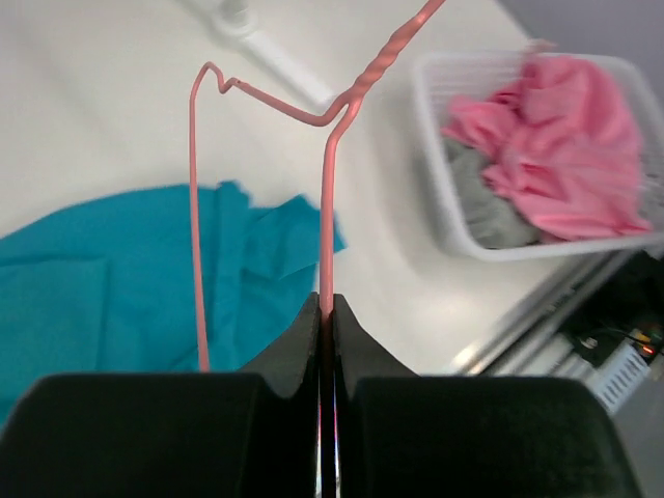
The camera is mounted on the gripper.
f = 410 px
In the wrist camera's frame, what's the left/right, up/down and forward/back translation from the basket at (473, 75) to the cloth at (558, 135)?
3.3 inches to the right, 3.5 inches down, 1.7 inches back
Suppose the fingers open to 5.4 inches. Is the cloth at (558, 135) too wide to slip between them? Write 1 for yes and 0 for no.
1
